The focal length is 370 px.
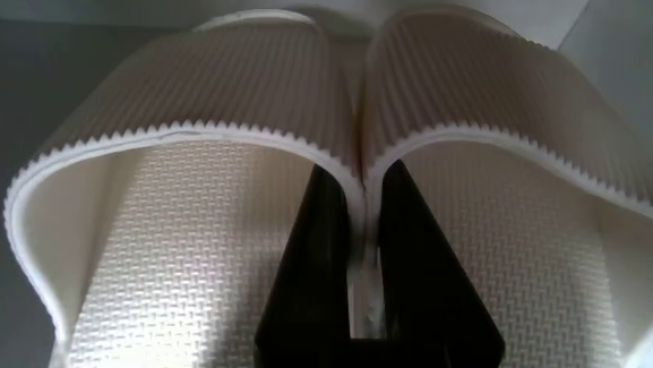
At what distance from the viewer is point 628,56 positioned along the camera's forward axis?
0.176m

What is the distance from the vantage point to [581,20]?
0.214 meters

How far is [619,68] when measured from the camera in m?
0.182

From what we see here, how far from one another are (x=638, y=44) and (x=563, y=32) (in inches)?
2.78

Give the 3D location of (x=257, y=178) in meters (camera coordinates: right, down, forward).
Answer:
(-0.025, -0.002, 0.135)

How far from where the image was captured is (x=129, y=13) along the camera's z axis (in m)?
0.241

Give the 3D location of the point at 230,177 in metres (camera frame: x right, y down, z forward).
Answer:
(-0.035, -0.003, 0.137)

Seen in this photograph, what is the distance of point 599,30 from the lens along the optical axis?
0.649 ft

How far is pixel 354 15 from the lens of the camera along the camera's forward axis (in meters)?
0.237

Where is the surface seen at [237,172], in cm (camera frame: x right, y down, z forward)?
(-3.3, -0.4, 13.7)

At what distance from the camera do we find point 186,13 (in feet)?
0.791

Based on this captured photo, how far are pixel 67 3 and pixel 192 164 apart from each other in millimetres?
184

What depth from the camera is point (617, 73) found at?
0.184 m

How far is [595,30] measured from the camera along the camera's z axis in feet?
0.655

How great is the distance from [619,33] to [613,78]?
0.072 feet

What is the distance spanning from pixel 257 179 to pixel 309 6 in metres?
0.149
